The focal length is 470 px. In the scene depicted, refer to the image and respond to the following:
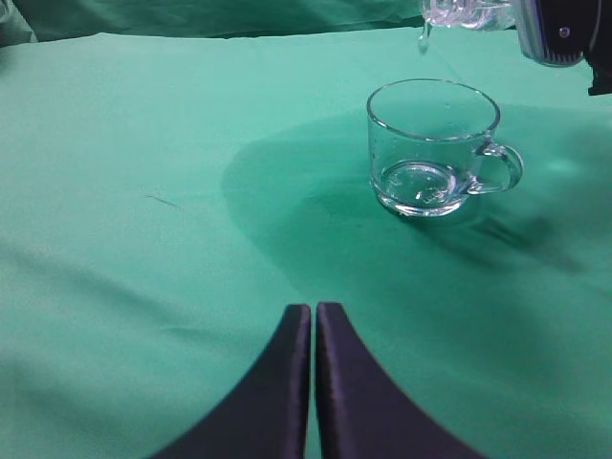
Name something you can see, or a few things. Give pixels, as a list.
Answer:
- glass (432, 147)

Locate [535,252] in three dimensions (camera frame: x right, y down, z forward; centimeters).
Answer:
(15.2, 2.6, 31.4)

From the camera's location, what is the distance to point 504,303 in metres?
0.283

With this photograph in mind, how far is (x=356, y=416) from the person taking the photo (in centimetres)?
7.1

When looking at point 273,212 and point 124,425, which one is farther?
point 273,212

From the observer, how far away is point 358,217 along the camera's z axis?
353 mm

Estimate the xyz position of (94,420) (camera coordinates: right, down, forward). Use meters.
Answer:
(-0.107, 0.104, 0.239)

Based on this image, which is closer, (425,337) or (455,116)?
(425,337)

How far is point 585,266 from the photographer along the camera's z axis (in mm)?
303

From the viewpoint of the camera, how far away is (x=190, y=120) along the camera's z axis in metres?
0.473

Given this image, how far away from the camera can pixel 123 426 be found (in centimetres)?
23.6

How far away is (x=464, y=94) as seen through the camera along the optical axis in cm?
34.8

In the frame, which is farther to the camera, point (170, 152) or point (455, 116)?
point (170, 152)

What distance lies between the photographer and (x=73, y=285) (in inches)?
12.13

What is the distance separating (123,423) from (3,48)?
576 mm

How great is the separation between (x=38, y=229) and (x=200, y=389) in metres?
0.193

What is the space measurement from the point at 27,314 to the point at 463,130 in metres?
0.317

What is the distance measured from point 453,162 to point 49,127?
1.262ft
